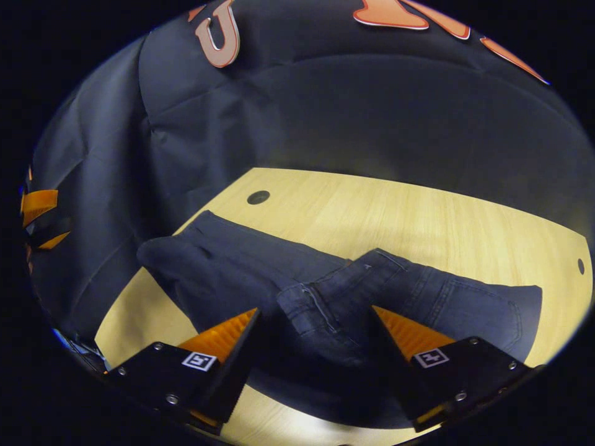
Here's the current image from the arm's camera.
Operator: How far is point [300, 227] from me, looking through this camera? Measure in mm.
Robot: It's 299 mm away.
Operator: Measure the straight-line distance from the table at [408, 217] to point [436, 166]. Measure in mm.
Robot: Just about 155 mm.
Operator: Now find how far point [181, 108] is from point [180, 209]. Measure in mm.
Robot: My estimate is 379 mm.
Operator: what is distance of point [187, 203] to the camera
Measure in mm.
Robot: That's 578 mm.
